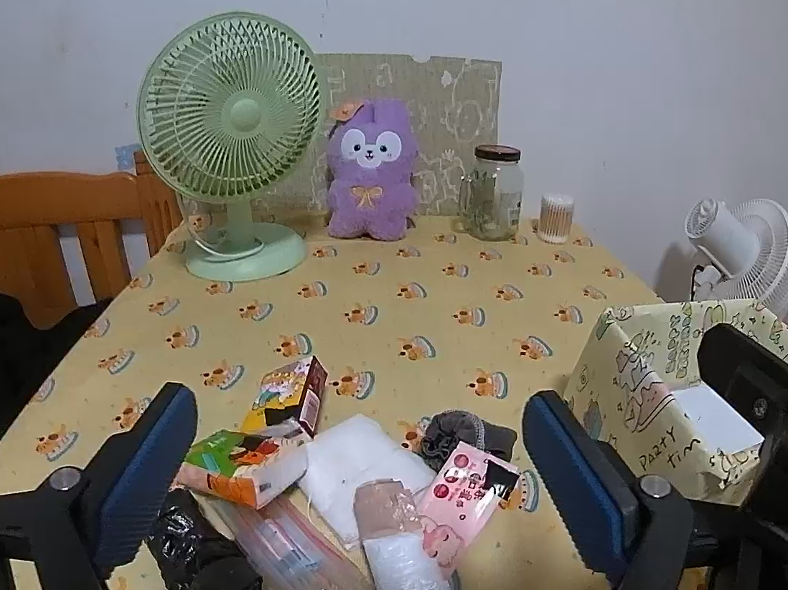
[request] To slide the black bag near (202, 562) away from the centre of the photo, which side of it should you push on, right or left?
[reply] Right
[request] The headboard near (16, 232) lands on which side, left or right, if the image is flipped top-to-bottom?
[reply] Left
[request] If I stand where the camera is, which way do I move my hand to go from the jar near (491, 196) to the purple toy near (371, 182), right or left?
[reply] Left
